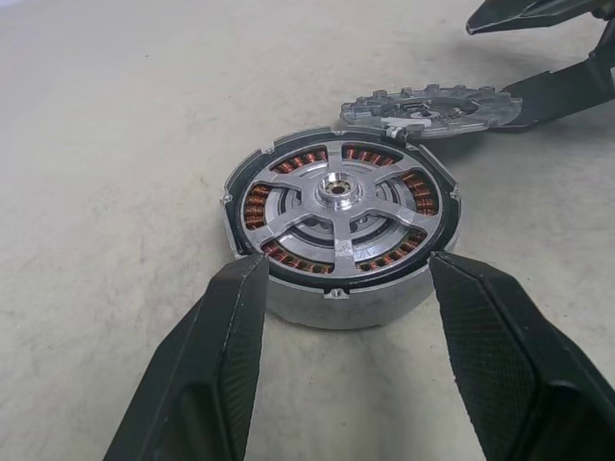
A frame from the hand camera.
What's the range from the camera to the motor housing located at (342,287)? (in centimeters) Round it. about 12 cm
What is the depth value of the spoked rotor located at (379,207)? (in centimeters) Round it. about 13 cm
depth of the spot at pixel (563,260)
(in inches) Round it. about 6 in
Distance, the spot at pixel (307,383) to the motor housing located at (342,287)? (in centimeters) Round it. about 3 cm
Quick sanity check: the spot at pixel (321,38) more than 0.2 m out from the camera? yes
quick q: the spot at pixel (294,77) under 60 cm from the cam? yes
